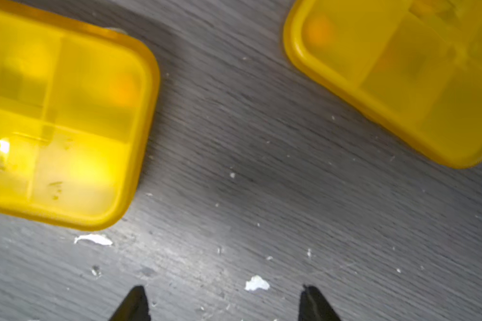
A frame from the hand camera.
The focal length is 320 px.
- Camera-to-lid at <21, 94> range? A rough figure will do.
- ~11 cm
- Left/right offset of the lid at <21, 94> with respect to the end effector? A rough figure will do.
- Left 7 cm
- Do the fingers need to come up or go down in the wrist cam's view to aim at the lid at <21, 94>?
- Up
